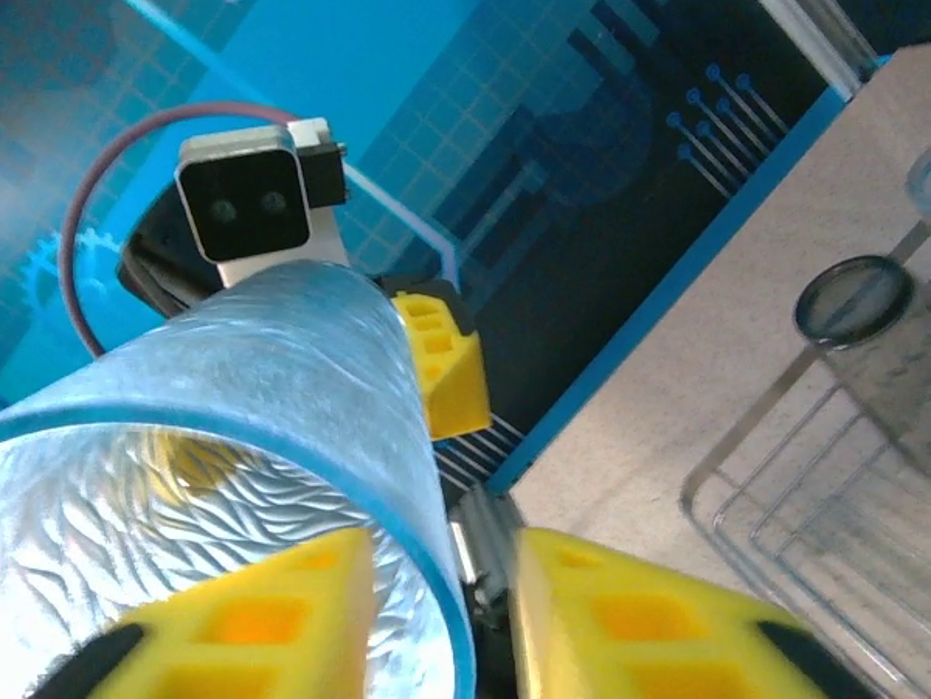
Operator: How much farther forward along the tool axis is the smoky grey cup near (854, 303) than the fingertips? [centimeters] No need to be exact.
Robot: 23 cm.
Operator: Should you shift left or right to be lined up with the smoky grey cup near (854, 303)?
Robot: Right, as far as I can tell.
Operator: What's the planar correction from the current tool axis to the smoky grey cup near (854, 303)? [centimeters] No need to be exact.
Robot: Move 23 cm right and 6 cm down.
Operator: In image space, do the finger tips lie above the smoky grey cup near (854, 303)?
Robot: No.
